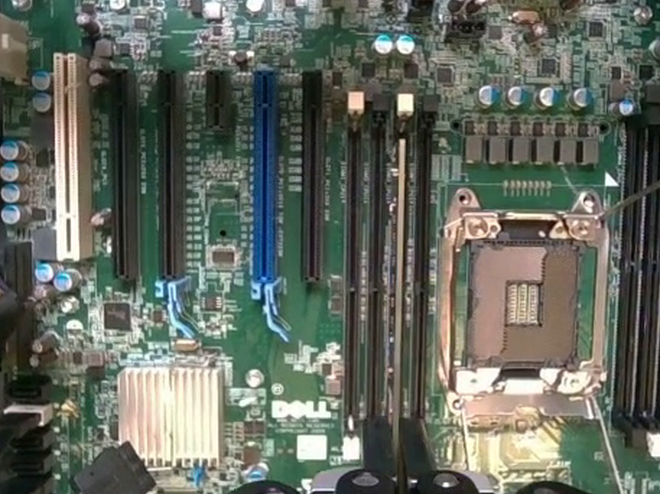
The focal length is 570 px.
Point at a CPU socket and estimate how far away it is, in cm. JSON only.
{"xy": [524, 305], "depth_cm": 25.7}
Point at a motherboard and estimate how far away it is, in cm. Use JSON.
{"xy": [221, 230], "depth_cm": 25.2}
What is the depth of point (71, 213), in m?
0.235
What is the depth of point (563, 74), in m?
0.251
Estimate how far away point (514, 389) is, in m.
0.253
